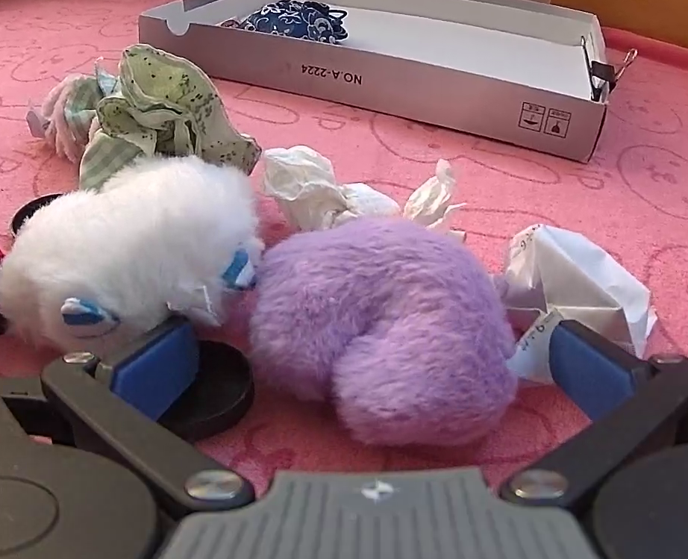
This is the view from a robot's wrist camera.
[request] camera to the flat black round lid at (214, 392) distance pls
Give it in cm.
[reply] 14.8
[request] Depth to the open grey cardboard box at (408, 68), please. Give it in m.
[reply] 0.276
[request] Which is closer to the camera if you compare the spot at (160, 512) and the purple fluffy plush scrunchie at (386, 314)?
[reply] spot at (160, 512)
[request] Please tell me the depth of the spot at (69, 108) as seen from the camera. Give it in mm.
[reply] 218
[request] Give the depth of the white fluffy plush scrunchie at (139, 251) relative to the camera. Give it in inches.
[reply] 5.5
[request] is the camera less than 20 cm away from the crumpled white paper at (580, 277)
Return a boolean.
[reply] True
